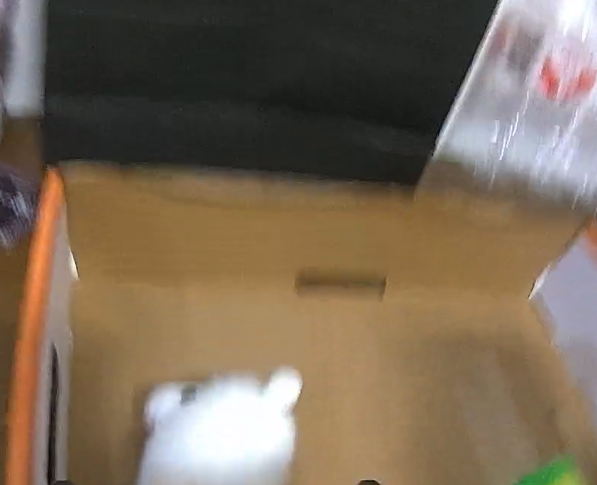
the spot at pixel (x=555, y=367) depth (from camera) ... 34.0 cm
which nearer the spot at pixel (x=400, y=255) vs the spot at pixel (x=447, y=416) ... the spot at pixel (x=447, y=416)
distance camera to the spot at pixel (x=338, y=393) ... 28.0 cm
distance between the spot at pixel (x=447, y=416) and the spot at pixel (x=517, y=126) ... 30.7 cm
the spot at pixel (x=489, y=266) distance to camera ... 35.5 cm
